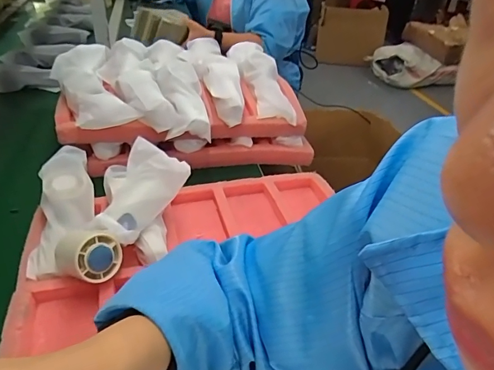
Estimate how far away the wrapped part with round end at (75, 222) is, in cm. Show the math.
Opposite edges: (74, 146), (74, 276)
Actual size ≈ 16.0 cm
Size in the image = 276 - 146 = 130 px
Focal length ≈ 420 px
Depth = focal length × actual size / size in the image = 420 × 16.0 / 130 = 51.7 cm
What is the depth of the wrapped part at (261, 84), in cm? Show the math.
Opposite edges: (250, 42), (292, 125)
Actual size ≈ 18.0 cm
Size in the image = √((292 - 250)² + (125 - 42)²) = 93 px
Depth = focal length × actual size / size in the image = 420 × 18.0 / 93 = 81.3 cm
